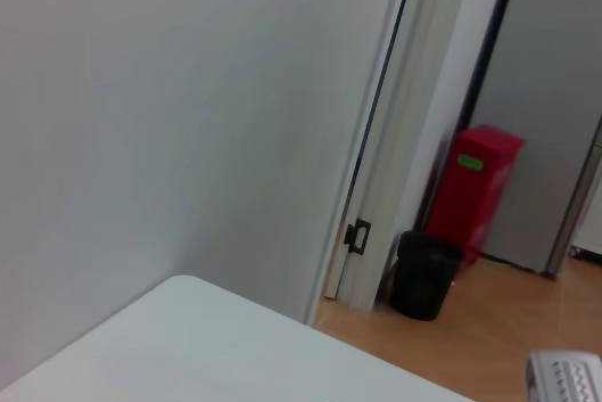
> How long is the dark bucket @ column 425, row 273 from one end to the other?
approximately 0.29 m
> From this vantage point, how far off is the dark bucket @ column 425, row 273?
approximately 2.35 m
> Measure the dark bucket @ column 425, row 273 to the red bin @ column 472, row 190, straight line.
approximately 0.50 m
> How far off is the red bin @ column 472, row 190 from whoever took this picture?
approximately 2.67 m
